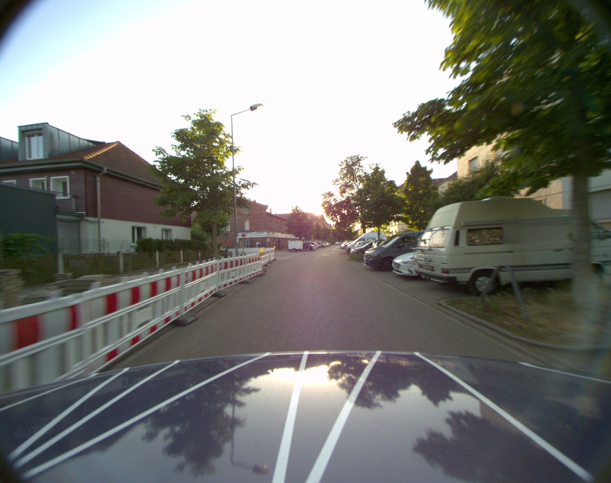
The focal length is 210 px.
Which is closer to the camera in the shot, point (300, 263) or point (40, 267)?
point (40, 267)

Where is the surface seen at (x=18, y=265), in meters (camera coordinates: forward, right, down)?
(7.21, -9.68, 0.72)

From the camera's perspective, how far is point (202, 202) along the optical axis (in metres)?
9.54

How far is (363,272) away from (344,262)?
16.9 feet

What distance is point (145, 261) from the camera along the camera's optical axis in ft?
42.1

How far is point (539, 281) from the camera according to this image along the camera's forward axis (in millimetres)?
5227

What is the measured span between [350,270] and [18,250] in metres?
13.4

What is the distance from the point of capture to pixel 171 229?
57.9ft

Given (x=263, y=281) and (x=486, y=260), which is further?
(x=263, y=281)

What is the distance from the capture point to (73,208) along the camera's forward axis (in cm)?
1157

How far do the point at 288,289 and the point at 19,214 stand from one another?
12.3m

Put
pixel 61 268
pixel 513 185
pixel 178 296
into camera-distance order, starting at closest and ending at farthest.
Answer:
pixel 178 296 → pixel 513 185 → pixel 61 268

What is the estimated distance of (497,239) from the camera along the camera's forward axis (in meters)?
5.38

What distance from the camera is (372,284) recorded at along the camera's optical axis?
324 inches

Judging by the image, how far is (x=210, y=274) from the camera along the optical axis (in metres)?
6.08

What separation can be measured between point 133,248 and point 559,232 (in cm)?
1771

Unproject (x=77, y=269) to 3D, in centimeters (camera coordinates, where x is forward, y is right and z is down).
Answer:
(903, -965, 109)

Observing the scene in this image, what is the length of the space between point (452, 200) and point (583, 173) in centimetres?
1254

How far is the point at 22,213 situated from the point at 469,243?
17.1m

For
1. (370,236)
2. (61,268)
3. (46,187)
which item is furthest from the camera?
(370,236)

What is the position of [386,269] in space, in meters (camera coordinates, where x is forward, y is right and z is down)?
(10.38, 3.84, 1.25)

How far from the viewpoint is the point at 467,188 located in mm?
15032
